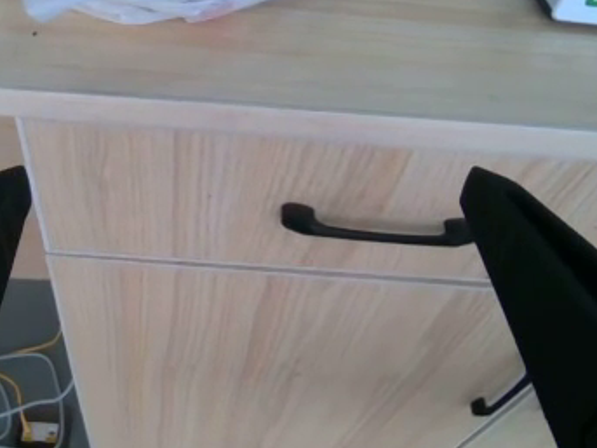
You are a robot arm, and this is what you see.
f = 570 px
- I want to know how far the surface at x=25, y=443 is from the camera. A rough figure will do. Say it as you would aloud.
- one thousand seventeen millimetres
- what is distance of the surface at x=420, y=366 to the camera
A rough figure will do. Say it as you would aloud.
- five hundred forty-five millimetres
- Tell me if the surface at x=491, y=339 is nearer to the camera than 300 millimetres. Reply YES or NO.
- NO
